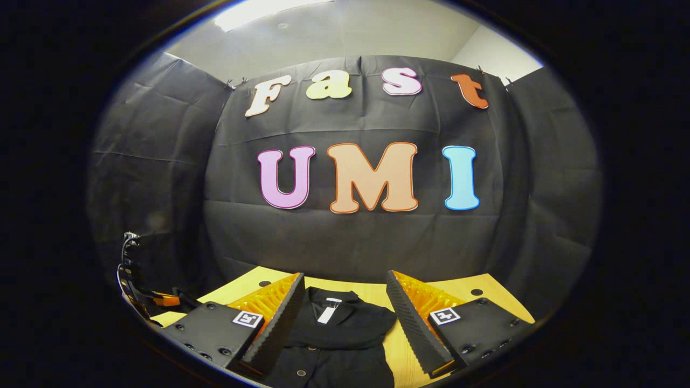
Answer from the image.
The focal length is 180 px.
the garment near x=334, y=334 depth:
14.9 inches
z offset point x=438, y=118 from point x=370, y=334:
8.5 inches
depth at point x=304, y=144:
28.2 inches
